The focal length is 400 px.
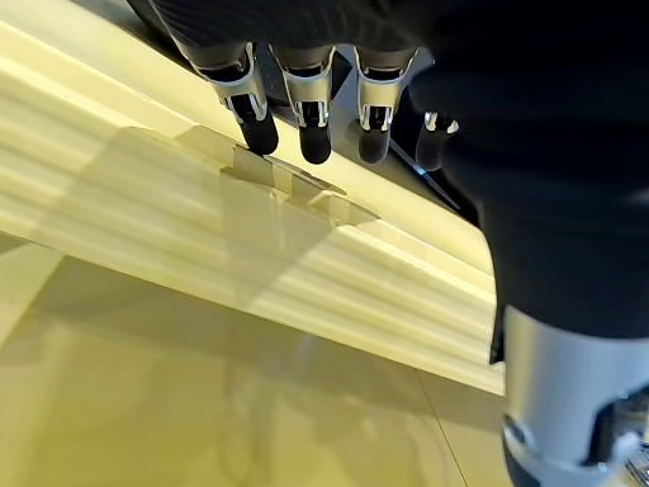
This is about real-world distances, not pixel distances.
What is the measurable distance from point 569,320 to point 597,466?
3.3 centimetres

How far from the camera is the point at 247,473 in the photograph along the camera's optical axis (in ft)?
1.340

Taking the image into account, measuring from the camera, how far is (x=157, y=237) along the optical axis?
0.418 ft

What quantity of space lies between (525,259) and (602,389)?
2.7 centimetres

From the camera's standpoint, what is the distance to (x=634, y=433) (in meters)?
0.069

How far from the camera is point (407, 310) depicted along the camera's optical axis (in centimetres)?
15.3

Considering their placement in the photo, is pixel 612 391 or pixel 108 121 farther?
pixel 108 121

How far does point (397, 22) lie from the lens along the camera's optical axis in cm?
6.2

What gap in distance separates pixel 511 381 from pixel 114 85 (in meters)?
0.130

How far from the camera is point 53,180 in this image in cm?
11.5

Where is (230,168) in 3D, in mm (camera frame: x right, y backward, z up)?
(-30, -126, 24)

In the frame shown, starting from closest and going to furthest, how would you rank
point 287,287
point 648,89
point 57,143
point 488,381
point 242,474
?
point 648,89 → point 57,143 → point 287,287 → point 488,381 → point 242,474

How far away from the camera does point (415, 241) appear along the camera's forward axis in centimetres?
15.4

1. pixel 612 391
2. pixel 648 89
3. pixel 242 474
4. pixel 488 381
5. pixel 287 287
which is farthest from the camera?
pixel 242 474

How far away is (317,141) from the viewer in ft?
0.583

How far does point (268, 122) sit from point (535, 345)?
0.124m

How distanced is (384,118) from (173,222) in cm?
9.8

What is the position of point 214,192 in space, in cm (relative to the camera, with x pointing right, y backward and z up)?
(-3.4, -12.4, 1.6)

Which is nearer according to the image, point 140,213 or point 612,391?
point 612,391

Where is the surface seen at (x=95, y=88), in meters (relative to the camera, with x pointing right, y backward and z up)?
(-0.066, -0.118, 0.045)

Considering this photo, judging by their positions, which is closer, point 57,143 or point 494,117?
point 494,117

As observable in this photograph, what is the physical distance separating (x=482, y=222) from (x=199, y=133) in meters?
0.095

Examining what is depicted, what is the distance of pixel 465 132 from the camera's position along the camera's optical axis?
6.1 centimetres
